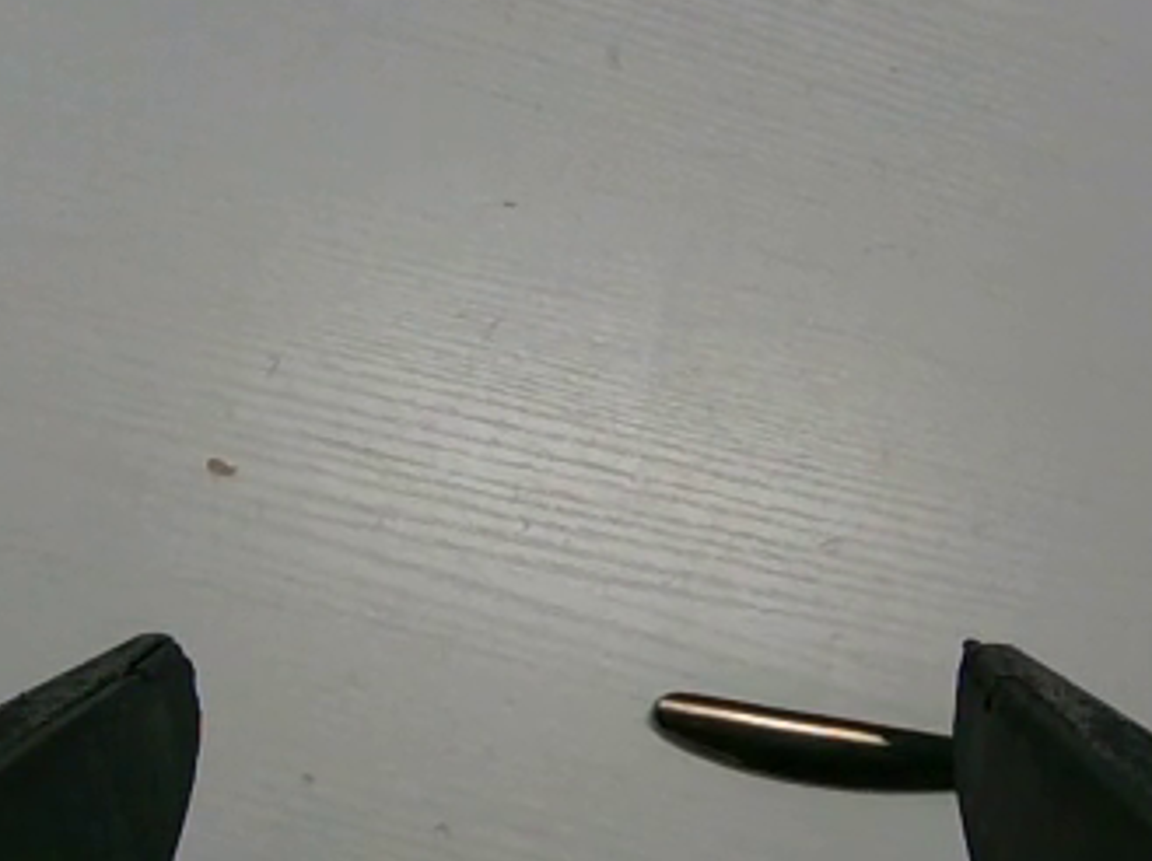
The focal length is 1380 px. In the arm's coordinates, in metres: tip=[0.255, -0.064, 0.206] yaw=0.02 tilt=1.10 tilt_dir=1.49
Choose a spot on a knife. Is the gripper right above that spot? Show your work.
Knife: pixel (828, 750)
Going straight down, the gripper lands at: (448, 742)
Error right in the image ≈ 0.096 m
Error up in the image ≈ -0.001 m
Image right, in the arm's axes = (cos(yaw), sin(yaw)) = (cos(0.02), sin(0.02)) = (1.000, 0.020)
Image up, in the arm's axes = (-sin(yaw), cos(yaw)) = (-0.020, 1.000)
Move = error right × image right + error up × image up = 0.096 × (1.000, 0.020) + (-0.001) × (-0.020, 1.000) = (0.096, 0.001) m
New position = tip + move = (0.255, -0.064) + (0.096, 0.001) = (0.351, -0.063) m
Distance to move = √(0.096² + 0.001²) = 0.096 m
Lined up (within 0.02 m)? 0.096 ≥ 0.02, so no
